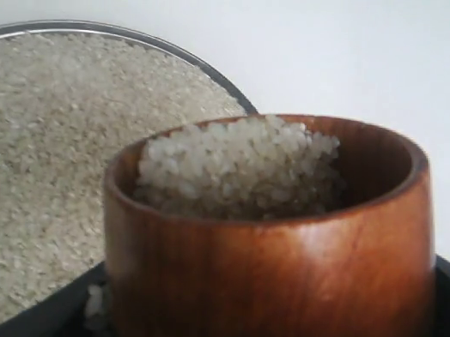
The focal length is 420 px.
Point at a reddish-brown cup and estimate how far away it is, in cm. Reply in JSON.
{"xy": [304, 313], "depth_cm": 6.9}
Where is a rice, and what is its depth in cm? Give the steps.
Position in the image: (252, 167)
Edges: (139, 167), (332, 167)
Size in pixels = 332 − 139 = 193 px
True size ≈ 5.4 cm
Depth = focal length × true size / size in pixels = 420 × 5.4 / 193 = 11.8 cm
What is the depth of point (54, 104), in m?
0.233
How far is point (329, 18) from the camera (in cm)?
35.7
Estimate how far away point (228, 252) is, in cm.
6.6
